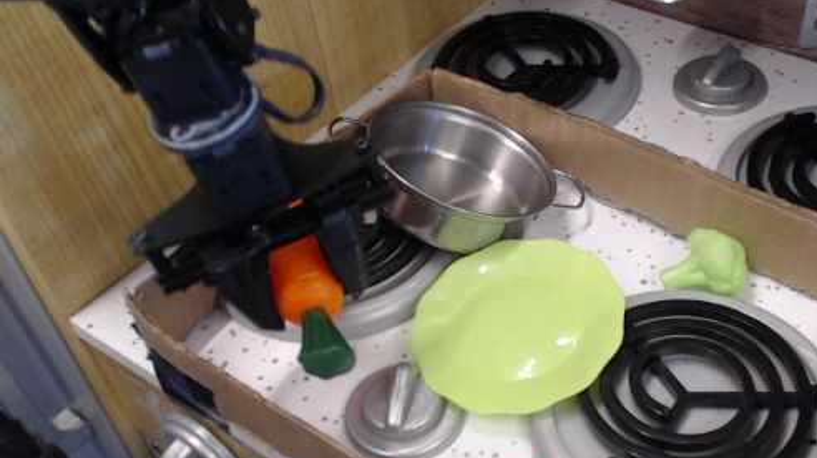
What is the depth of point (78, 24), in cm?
31.6
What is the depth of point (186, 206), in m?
0.395
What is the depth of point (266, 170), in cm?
37.4
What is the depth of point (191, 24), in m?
0.330
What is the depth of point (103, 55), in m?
0.329
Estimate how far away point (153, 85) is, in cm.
33.6
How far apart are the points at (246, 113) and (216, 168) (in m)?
0.027
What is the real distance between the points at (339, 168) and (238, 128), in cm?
5.2
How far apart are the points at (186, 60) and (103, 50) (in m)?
0.027
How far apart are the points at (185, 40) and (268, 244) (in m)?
0.103
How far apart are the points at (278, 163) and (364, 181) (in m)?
0.044
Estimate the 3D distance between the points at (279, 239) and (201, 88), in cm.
8.4
